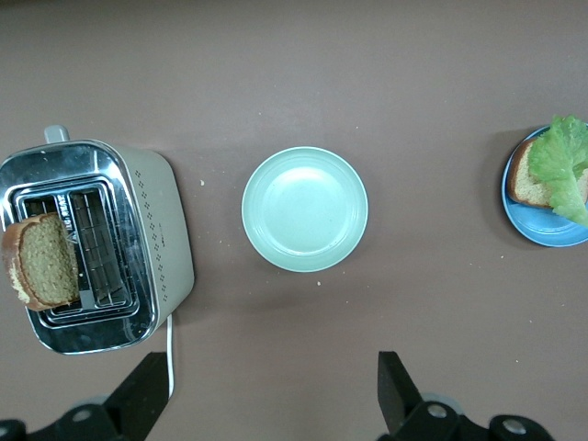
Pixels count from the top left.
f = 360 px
Input: In a left-right flipped copy of this image, is the toaster to the right or left of the gripper?
Output: right
Input: If the toaster slid a bit leftward in the camera's view, would the room between it and the gripper become smaller or larger?
Output: larger
